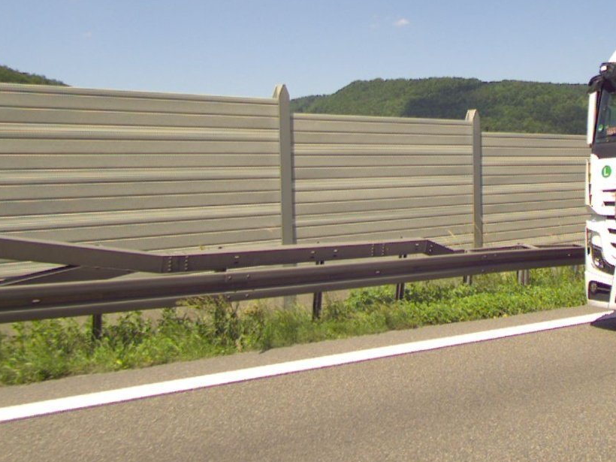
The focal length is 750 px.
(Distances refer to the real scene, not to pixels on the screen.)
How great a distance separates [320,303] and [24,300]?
11.2 feet

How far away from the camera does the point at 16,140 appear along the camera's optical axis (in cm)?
868

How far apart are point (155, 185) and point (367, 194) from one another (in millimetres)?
3442

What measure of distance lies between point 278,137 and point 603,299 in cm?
484

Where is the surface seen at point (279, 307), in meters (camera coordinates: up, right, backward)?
(-0.85, -0.31, -8.74)

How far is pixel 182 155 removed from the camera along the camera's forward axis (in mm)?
9774

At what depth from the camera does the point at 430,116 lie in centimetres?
1221

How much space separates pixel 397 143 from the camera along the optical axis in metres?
11.8

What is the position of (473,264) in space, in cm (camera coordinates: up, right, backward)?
(-45, 229, -1013)

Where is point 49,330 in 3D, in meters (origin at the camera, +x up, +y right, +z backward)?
(-0.90, -2.42, -7.38)

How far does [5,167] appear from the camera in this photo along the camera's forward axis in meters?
8.61

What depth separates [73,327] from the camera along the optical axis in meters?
7.81

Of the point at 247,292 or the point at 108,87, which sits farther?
the point at 108,87

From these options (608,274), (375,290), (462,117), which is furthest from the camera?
(462,117)

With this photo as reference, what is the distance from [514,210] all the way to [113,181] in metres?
7.50

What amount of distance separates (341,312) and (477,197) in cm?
485

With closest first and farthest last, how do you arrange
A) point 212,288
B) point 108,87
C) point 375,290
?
1. point 212,288
2. point 108,87
3. point 375,290

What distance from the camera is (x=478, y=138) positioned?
42.1ft

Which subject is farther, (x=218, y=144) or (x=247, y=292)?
(x=218, y=144)

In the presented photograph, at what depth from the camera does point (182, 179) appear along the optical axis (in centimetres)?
978

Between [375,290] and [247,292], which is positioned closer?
[247,292]

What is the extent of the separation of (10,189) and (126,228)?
1387 mm

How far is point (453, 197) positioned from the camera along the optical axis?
1259 cm
